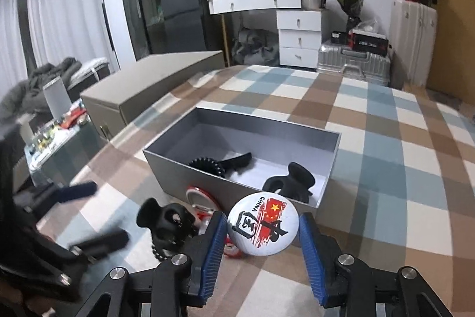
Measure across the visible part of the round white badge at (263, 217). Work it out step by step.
Actual span ≈ 3.8 cm
Endpoints: (263, 191), (263, 256)
Span in the image = 256 − 191 = 65 px
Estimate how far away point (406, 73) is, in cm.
117.0
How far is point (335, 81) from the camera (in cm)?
47.2
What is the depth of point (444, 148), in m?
0.275
